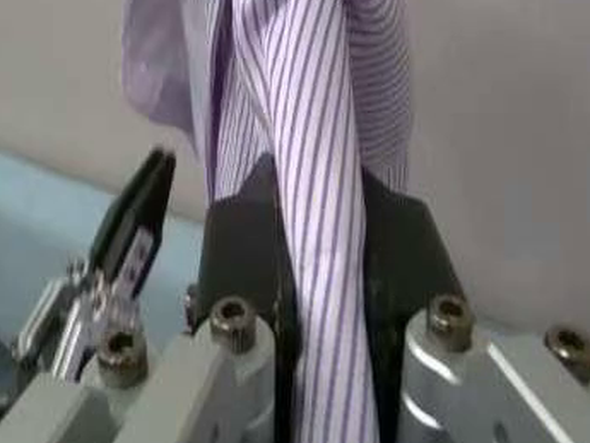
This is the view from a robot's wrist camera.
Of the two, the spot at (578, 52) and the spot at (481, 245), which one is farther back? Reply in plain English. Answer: Between the spot at (578, 52) and the spot at (481, 245), the greater distance from the camera belongs to the spot at (481, 245).
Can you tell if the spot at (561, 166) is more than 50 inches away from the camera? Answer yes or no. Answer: no
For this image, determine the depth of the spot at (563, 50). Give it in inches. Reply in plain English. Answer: From the lens, the spot at (563, 50) is about 20.1 inches away.
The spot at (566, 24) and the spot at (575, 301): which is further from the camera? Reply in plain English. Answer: Between the spot at (566, 24) and the spot at (575, 301), the object deeper in the scene is the spot at (575, 301).
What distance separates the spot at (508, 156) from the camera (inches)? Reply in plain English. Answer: Measured from the camera, the spot at (508, 156) is 23.1 inches away.
